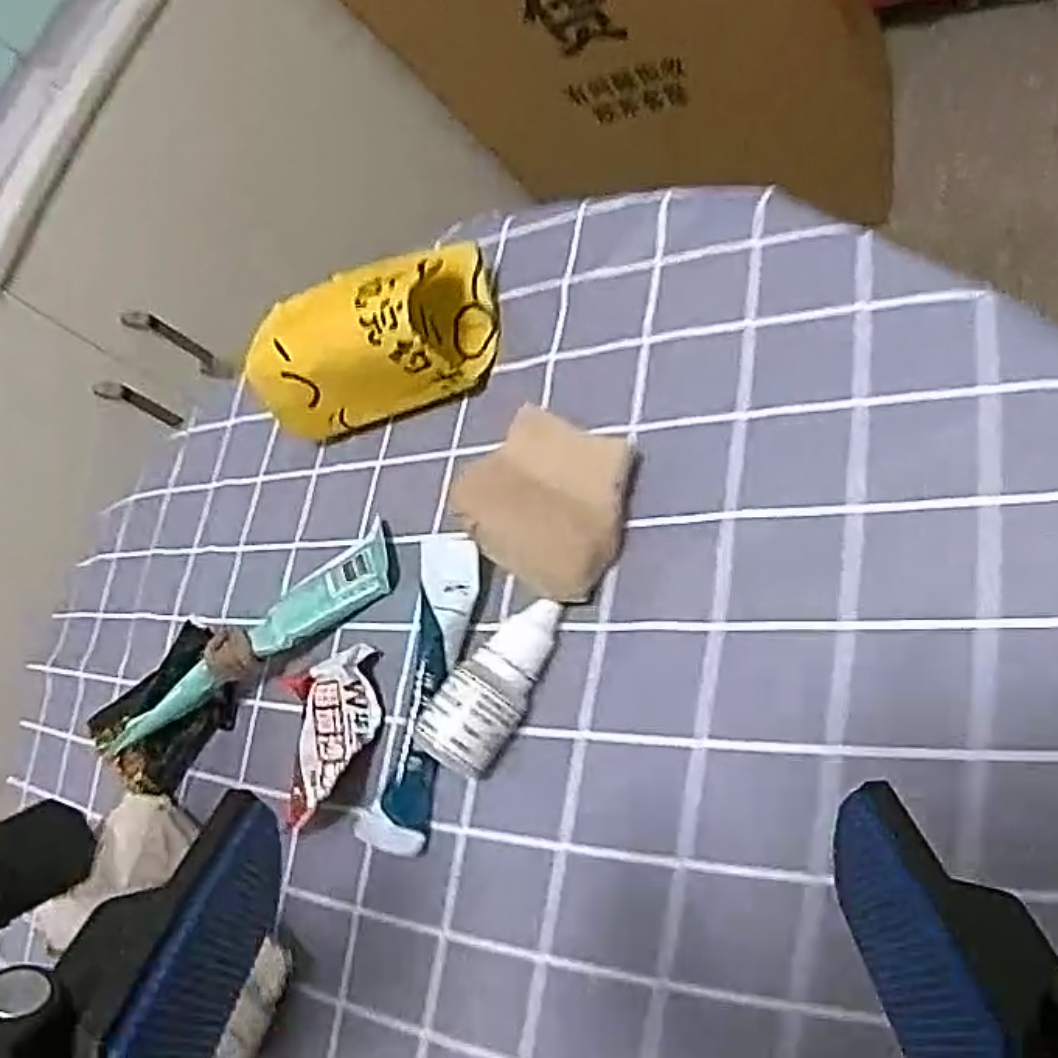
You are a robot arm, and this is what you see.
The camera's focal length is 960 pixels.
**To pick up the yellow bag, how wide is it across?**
Roughly 59 mm.

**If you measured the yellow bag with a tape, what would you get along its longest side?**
My estimate is 103 mm.

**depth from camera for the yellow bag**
Depth: 326 mm.

